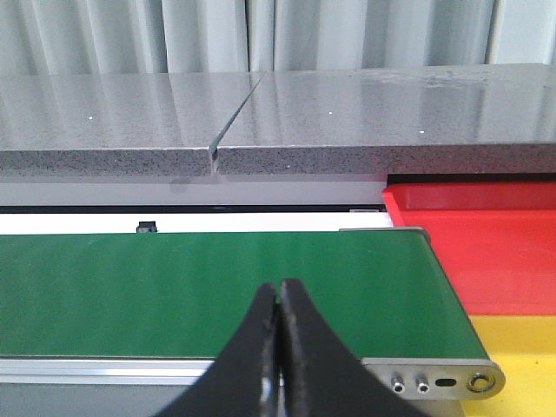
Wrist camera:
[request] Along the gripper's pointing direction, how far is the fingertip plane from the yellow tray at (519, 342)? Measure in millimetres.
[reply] 177 mm
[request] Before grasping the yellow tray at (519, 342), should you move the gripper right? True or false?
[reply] true
